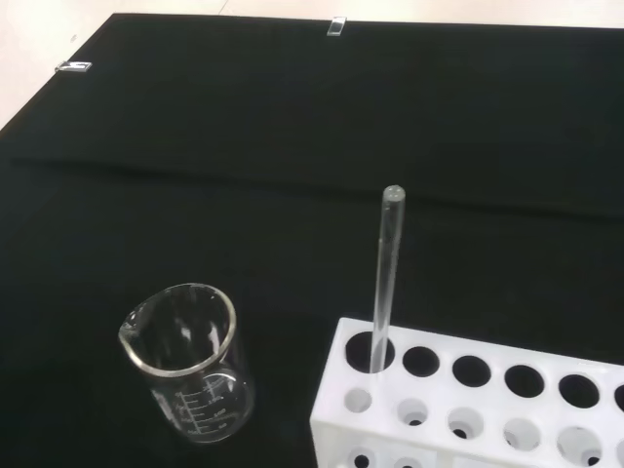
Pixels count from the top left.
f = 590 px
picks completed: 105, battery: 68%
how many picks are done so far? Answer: 105 picks
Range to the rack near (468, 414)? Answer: Approx. 12.8 in
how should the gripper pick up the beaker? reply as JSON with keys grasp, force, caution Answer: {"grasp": "around the outer side walls", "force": "light", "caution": "glass can crack or slip, keep it upright and avoid squeezing the rim"}
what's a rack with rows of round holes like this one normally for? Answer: It holds test tubes upright so they don't tip or roll.
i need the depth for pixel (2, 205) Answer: Approx. 24.0 in
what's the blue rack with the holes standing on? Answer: the rack is white; it's on black cloth
